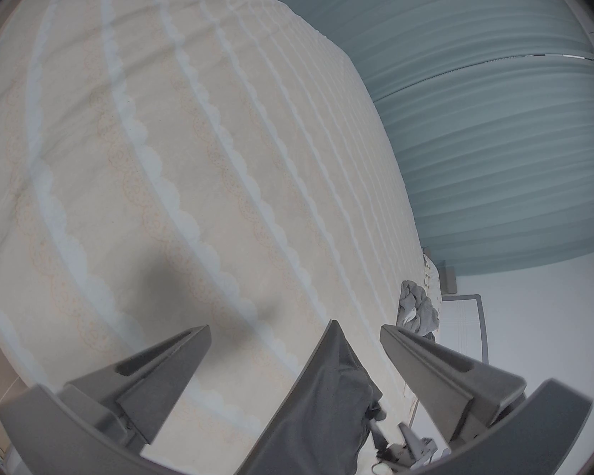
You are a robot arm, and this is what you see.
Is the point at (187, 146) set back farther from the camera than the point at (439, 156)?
no
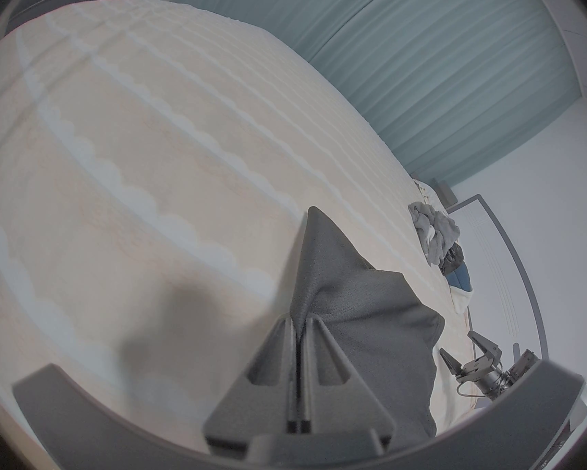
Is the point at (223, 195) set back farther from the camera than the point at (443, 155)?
no
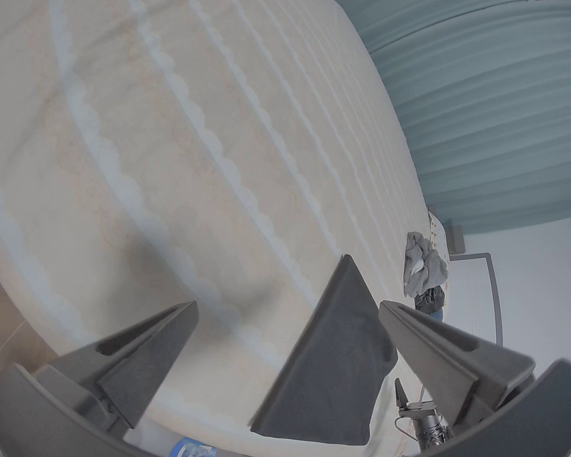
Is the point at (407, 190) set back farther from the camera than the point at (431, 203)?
no
